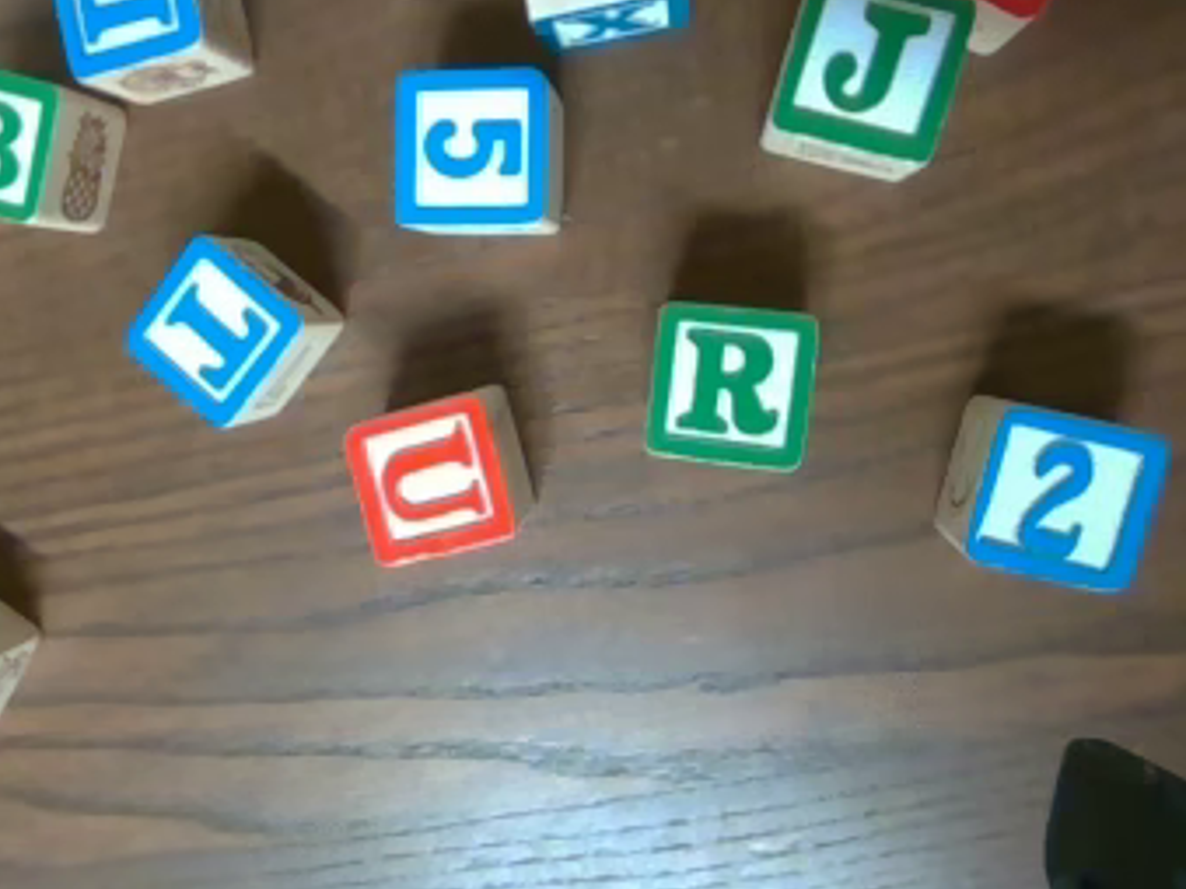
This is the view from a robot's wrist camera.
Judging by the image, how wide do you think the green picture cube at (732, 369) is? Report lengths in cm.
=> About 3.0cm, judging by the image.
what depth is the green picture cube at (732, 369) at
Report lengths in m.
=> It's about 0.217m away.
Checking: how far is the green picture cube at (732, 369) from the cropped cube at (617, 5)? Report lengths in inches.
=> Best guess: 2.8in.
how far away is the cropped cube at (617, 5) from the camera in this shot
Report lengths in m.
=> 0.215m from the camera.
